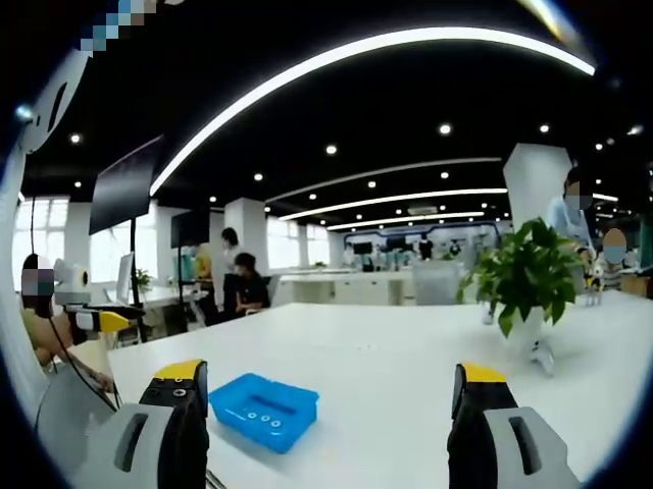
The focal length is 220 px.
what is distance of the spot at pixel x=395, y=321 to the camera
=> It's roughly 0.86 m from the lens.
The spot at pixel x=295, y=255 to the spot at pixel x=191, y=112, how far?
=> Roughly 4.23 m.
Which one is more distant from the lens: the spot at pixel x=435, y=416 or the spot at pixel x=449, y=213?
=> The spot at pixel x=449, y=213 sits farther back.
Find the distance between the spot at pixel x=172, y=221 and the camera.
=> Somewhere near 1.75 m.
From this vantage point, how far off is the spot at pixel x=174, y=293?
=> It's roughly 2.01 m from the lens.
